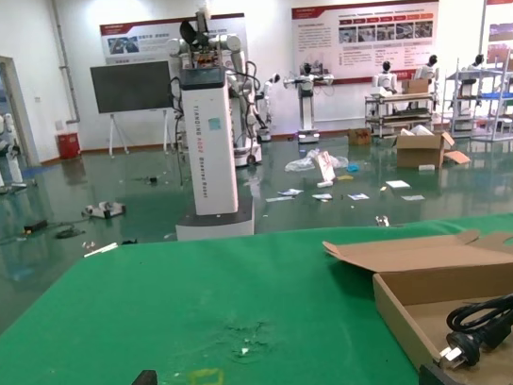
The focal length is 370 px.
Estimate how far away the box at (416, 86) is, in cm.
553.6
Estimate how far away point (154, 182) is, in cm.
461.2
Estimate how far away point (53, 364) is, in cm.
45.4
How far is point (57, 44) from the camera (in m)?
6.072
